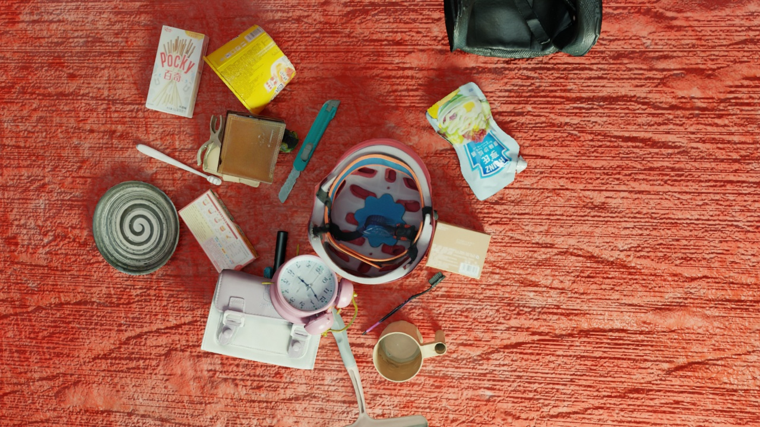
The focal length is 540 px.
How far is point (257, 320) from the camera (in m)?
0.912
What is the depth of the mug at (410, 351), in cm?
94.7
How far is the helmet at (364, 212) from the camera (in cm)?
93.1
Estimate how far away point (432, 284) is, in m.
0.986
